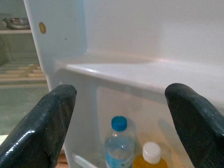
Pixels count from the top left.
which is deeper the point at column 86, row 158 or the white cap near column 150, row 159 The point at column 86, row 158.
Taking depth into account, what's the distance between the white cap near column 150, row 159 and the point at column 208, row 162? Approx. 17.7 centimeters.
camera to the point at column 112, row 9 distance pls Approx. 20.6 centimeters.
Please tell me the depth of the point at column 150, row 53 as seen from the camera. Approx. 19.8 centimeters.
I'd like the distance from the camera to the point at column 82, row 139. Approx. 31.2 centimeters.
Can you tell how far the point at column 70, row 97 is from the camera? Approx. 8.5 centimeters.
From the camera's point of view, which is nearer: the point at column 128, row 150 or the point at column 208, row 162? The point at column 208, row 162.
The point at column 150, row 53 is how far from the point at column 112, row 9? Approx. 8.4 centimeters.
